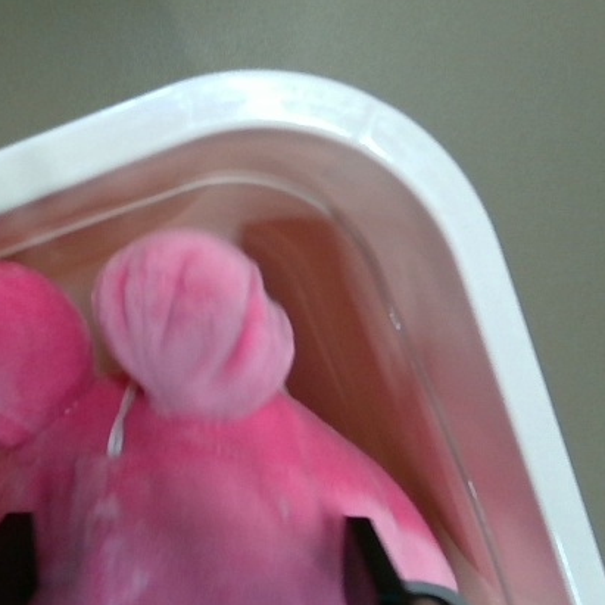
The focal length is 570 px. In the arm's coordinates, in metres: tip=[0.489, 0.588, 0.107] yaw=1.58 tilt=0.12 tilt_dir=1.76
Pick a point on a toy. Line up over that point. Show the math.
Toy: pixel (190, 495)
Where the gripper would land: (194, 534)
Offset right in the image ≈ -0.001 m
Offset up in the image ≈ 0.017 m
Image right, in the arm's axes = (cos(yaw), sin(yaw)) = (cos(1.58), sin(1.58)) = (-0.009, 1.000)
Image up, in the arm's axes = (-sin(yaw), cos(yaw)) = (-1.000, -0.009)
Move = offset right × image right + offset up × image up = -0.001 × (-0.009, 1.000) + 0.017 × (-1.000, -0.009) = (-0.017, -0.001) m
New position = tip + move = (0.489, 0.588) + (-0.017, -0.001) = (0.472, 0.587) m
Length of the move = √((-0.017)² + (-0.001)²) = 0.017 m
Already lined up (within 0.02 m)? 0.017 < 0.02, so yes
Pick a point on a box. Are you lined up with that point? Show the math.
Box: pixel (361, 221)
Where the gripper would land: (194, 534)
Offset right in the image ≈ 0.058 m
Offset up in the image ≈ 0.091 m
Image right, in the arm's axes = (cos(yaw), sin(yaw)) = (cos(1.58), sin(1.58)) = (-0.009, 1.000)
Image up, in the arm's axes = (-sin(yaw), cos(yaw)) = (-1.000, -0.009)
Move = offset right × image right + offset up × image up = 0.058 × (-0.009, 1.000) + 0.091 × (-1.000, -0.009) = (-0.092, 0.057) m
New position = tip + move = (0.489, 0.588) + (-0.092, 0.057) = (0.397, 0.645) m
Length of the move = √((-0.092)² + 0.057²) = 0.108 m
Lined up (within 0.02 m)? 0.108 ≥ 0.02, so no
